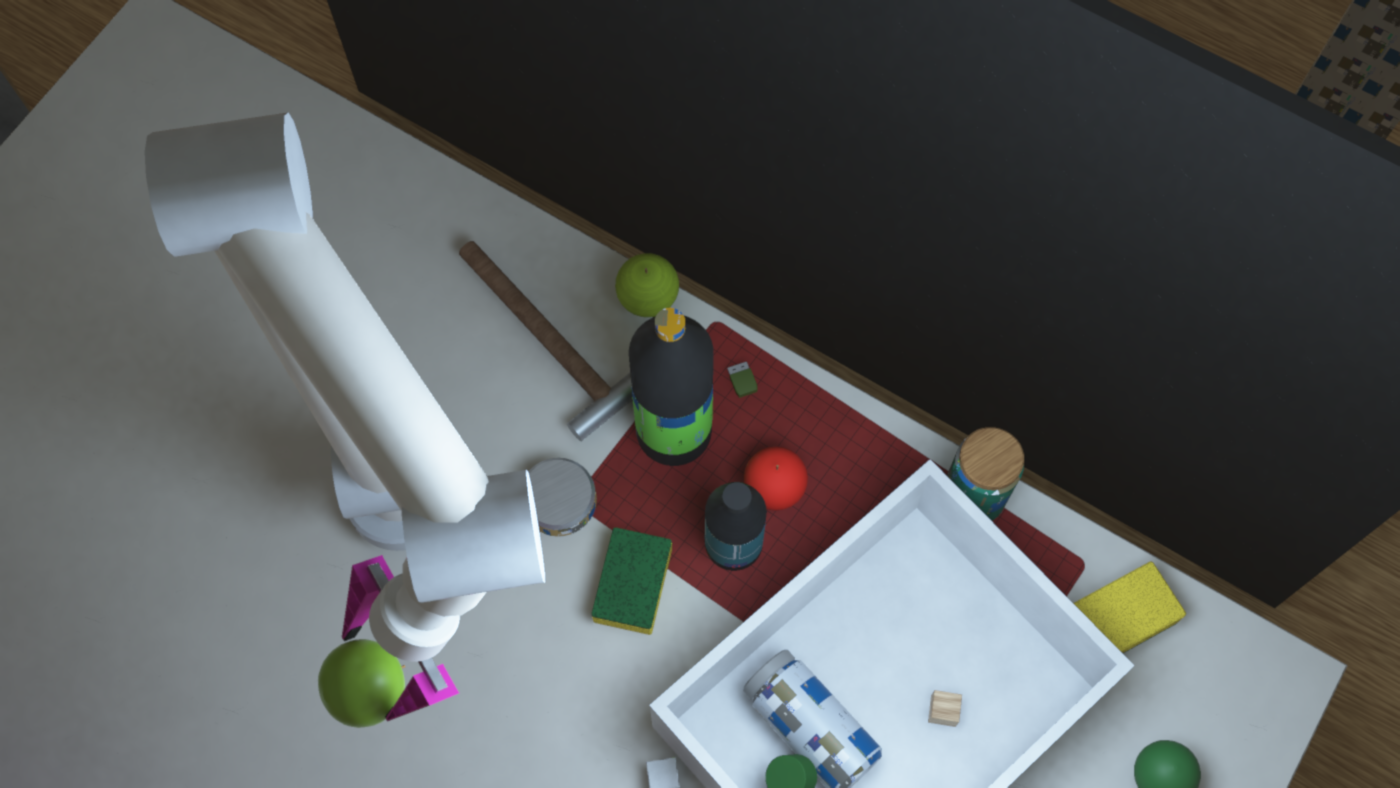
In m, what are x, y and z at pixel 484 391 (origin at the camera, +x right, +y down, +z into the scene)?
(-0.252, -0.003, 1.993)

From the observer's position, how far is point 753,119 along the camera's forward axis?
2.205 meters

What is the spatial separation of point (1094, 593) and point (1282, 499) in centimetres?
53.5

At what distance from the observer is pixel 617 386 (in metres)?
1.969

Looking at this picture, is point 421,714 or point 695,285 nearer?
point 421,714

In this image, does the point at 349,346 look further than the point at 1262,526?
No

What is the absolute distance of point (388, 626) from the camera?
1.397m

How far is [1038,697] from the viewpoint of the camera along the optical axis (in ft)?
6.101

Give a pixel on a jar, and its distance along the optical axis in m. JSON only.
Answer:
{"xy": [812, 721], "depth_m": 1.779}

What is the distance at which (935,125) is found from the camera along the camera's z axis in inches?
77.67

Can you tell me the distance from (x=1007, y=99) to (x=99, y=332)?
1087 millimetres

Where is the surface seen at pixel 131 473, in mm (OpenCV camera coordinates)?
(-652, 91, 1956)

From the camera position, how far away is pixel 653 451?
1.932m

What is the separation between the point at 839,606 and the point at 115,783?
0.806 m

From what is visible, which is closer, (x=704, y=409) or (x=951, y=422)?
(x=704, y=409)

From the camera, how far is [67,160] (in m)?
2.105

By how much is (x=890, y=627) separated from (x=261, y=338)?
31.86 inches

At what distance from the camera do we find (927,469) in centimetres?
183.2
